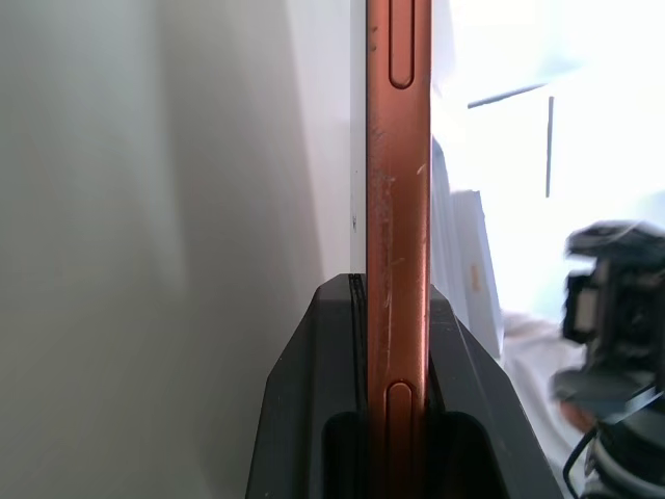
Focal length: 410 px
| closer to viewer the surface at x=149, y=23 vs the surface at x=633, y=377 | the surface at x=149, y=23 |
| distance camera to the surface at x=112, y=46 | 10 centimeters |
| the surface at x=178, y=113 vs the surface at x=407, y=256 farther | the surface at x=178, y=113 |
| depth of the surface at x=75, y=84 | 9 centimeters |
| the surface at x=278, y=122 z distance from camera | 17 centimeters |
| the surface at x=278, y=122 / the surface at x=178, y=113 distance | 6 centimeters |
